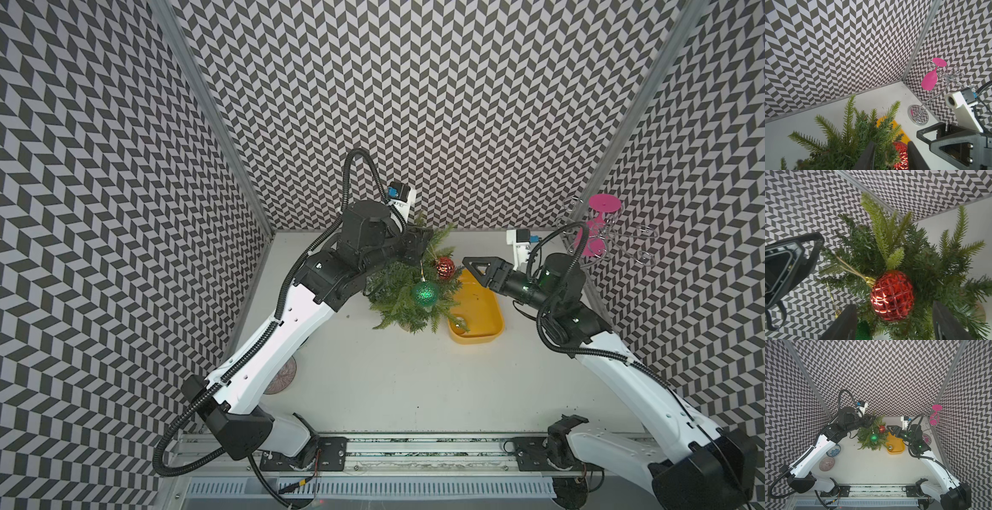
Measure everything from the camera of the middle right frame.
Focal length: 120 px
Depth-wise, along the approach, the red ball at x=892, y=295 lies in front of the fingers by 2.9 cm.
